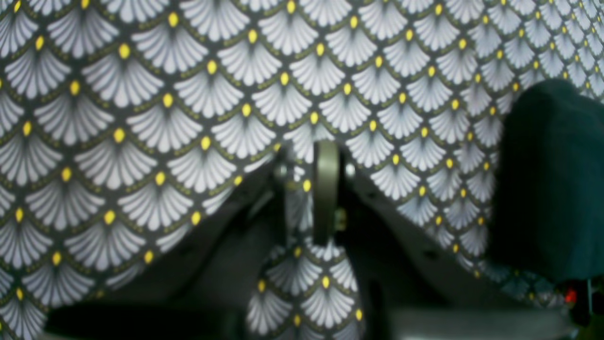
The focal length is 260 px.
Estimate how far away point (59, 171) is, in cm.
11.8
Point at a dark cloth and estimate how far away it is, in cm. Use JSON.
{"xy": [548, 209], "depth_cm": 15.2}
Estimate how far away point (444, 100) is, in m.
0.169
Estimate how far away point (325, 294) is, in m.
0.155
